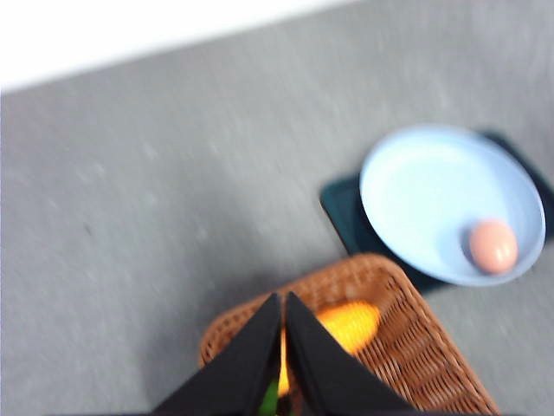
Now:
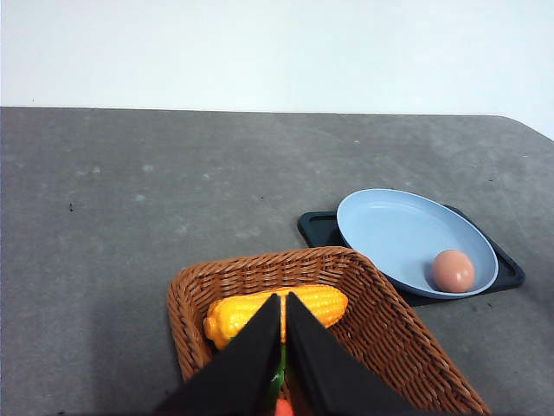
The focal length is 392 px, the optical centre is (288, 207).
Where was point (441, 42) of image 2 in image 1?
out of view
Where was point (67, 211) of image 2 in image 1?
[84, 235]
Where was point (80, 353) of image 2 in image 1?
[137, 402]
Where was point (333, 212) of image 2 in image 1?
[357, 175]
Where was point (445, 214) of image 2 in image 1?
[487, 154]
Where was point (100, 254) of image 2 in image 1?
[129, 283]
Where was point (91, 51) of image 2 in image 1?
[48, 14]
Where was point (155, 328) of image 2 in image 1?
[197, 363]
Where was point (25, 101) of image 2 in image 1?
[3, 87]
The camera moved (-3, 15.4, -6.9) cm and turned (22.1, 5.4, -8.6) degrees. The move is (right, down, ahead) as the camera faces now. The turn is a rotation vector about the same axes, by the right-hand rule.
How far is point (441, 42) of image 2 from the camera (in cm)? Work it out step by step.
In image 1: out of view, so can't triangulate
Estimated depth ~ 88.0 cm
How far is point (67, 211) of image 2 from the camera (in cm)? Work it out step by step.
In image 1: (84, 235)
Lens distortion: small
Without the rotation = (84, 235) rotated by (-22.1, -5.4, 8.6) degrees = (-4, 365)
Shift in y = 365 - 211 = 154 px
Pixels from centre = 365 - 207 = 158 px
Depth = (focal length * move down - pixels from centre * move ahead) / shift = (392 * 15.4 - 158 * (-6.9)) / 154 = (6036.8 - (-1090.2)) / 154 = 7127 / 154 = 46.3 cm
